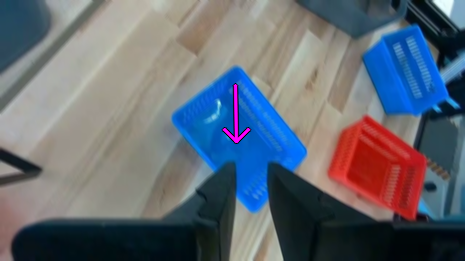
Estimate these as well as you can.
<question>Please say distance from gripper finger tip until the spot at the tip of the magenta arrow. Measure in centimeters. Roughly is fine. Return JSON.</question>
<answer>{"estimate_cm": 24}</answer>
